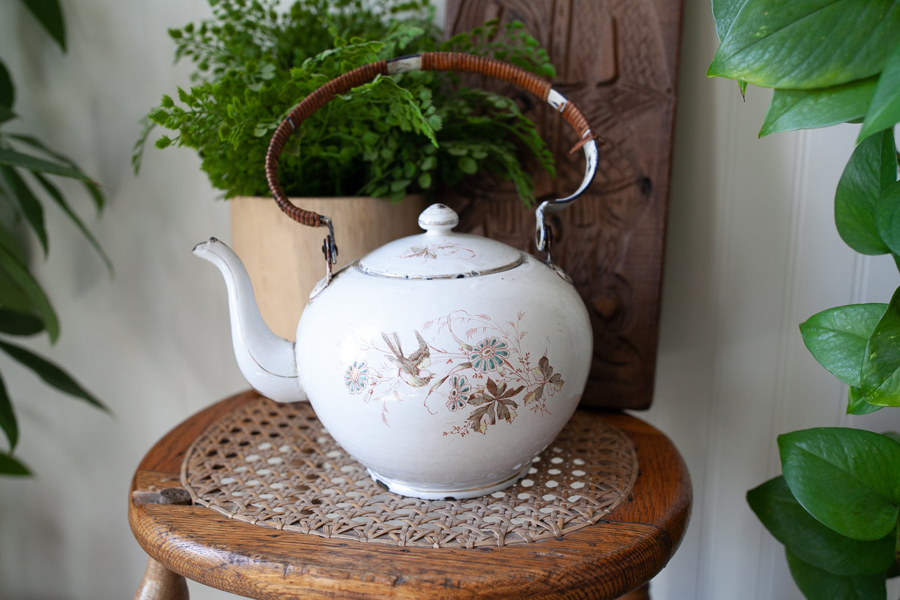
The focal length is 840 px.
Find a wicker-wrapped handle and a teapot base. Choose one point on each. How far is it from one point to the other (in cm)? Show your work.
Wicker-wrapped handle: pixel (428, 66), depth ≈ 56.4 cm
Teapot base: pixel (445, 489), depth ≈ 51.5 cm
Gap across the image ≈ 27.2 cm
Depth gap = 56.4 - 51.5 = 4.9 cm
Distance = √(gap across the image² + depth gap²) = √(27.2² + 4.9²) = 27.6 cm
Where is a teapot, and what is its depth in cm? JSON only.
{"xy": [428, 329], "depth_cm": 46.2}
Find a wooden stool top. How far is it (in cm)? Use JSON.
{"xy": [408, 567], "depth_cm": 44.1}
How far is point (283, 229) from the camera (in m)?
0.620
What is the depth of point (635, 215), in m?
0.659
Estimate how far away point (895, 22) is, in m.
0.386
